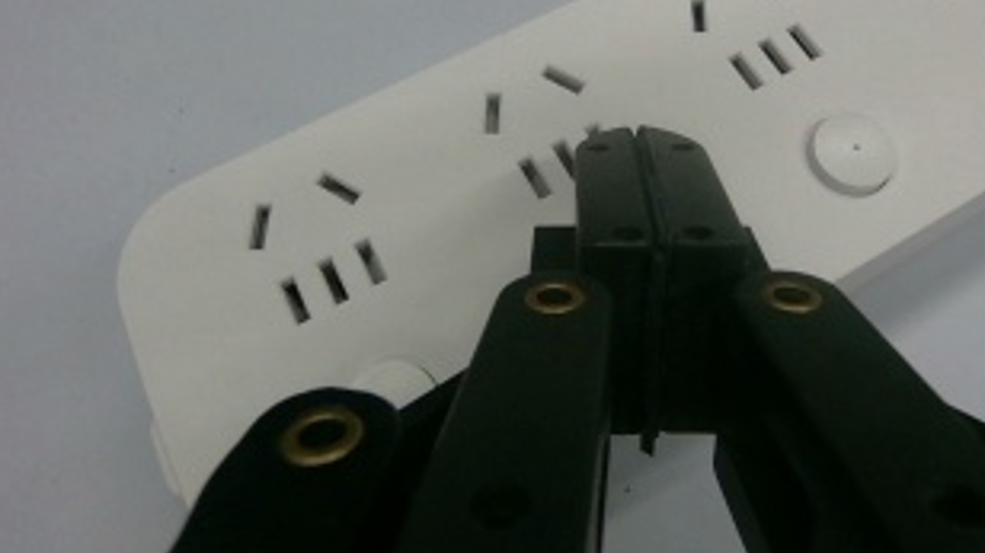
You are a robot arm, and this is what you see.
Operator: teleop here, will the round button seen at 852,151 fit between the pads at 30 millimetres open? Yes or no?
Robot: Yes.
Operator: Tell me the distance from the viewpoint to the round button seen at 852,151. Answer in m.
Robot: 0.114 metres.
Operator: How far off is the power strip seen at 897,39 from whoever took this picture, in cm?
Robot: 12.4 centimetres.
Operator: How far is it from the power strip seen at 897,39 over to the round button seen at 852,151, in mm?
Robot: 26 millimetres.
